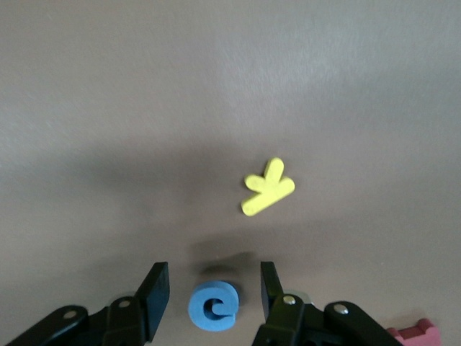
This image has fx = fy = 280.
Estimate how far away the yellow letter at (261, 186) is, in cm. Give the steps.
Physical size ≈ 2.0 cm
Endpoints: (255, 174), (272, 204)
Size in the image = √((272 − 255)² + (204 − 174)²) = 34 px
Depth = focal length × physical size ÷ size in the image = 280 × 2.0 ÷ 34 = 16.5 cm
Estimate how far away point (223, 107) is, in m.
0.16
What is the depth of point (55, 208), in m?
0.17
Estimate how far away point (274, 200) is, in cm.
16.2
